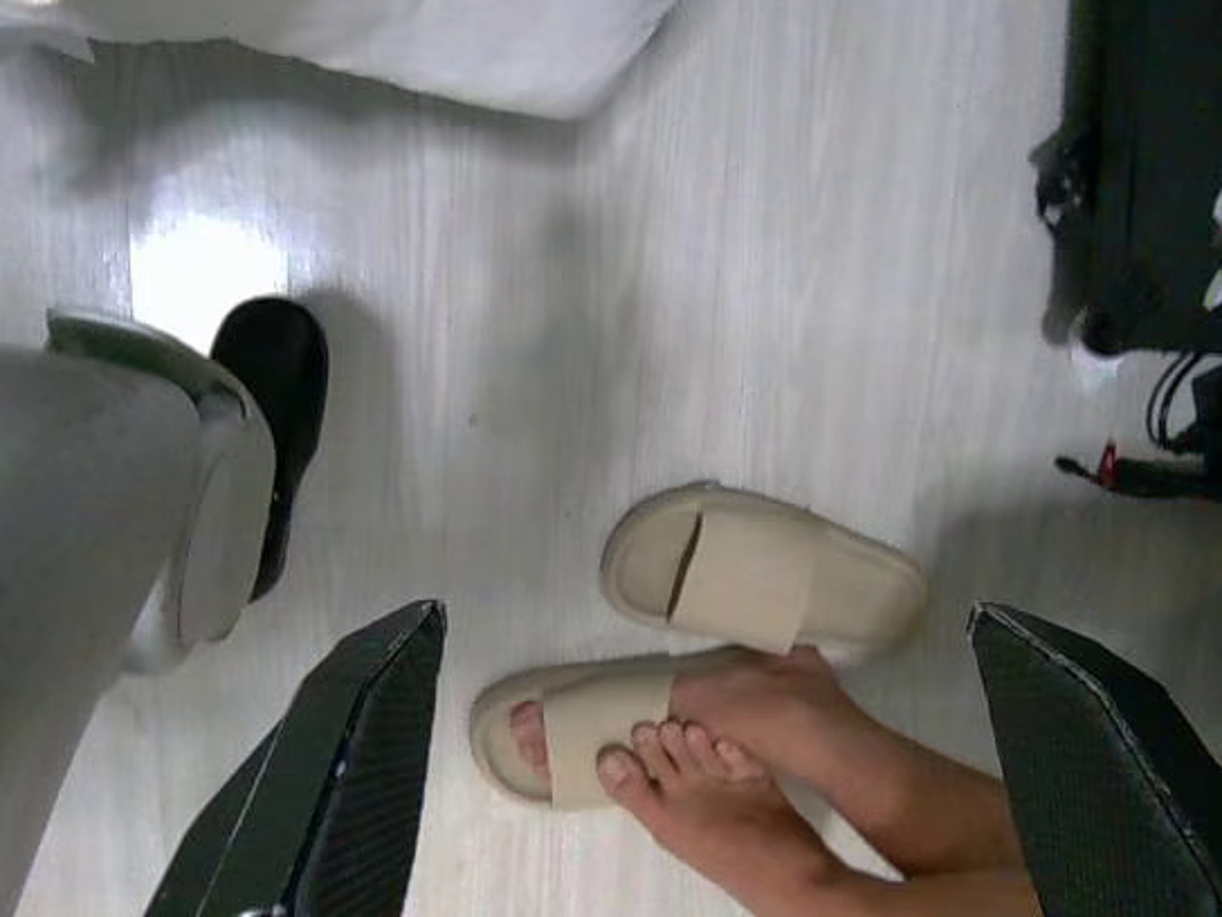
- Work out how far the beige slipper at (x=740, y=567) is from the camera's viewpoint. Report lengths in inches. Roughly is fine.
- 23 in.
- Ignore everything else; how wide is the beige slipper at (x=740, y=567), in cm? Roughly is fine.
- That'd be about 10 cm.
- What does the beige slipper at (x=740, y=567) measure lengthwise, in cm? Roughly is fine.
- About 23 cm, I think.
